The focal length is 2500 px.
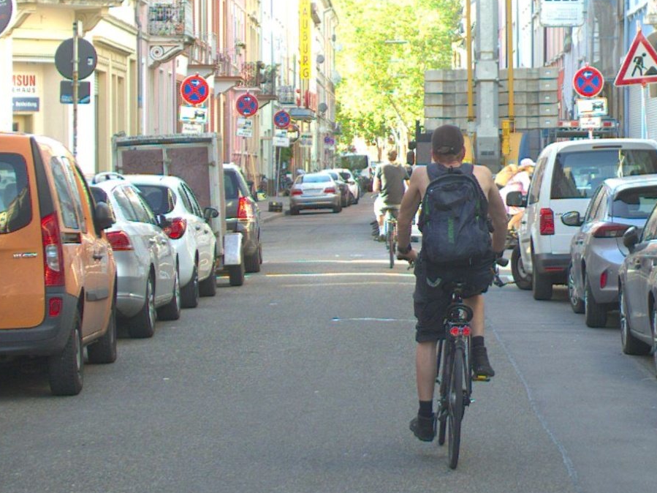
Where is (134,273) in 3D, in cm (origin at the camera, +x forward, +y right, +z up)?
(1960, -151, -21)

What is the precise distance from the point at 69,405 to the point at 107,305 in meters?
1.07

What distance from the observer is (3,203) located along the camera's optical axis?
661 inches

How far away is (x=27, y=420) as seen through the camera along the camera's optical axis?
15.9 meters

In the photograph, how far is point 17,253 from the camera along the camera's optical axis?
16646 mm

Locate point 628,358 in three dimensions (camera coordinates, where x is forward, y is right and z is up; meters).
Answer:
(20.34, 2.44, -0.91)

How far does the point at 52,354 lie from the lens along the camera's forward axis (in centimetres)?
1665

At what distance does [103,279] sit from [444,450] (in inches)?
166

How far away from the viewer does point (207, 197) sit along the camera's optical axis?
28122mm

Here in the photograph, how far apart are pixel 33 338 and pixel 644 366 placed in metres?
5.22

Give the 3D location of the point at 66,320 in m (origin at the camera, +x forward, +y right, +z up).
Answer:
(16.61, -1.72, -0.48)

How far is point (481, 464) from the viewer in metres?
12.8

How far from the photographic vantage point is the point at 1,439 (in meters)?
14.9

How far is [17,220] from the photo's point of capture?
16709mm

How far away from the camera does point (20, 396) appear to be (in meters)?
17.4

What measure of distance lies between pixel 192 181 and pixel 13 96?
2153 cm

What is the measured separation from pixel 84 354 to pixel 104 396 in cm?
59
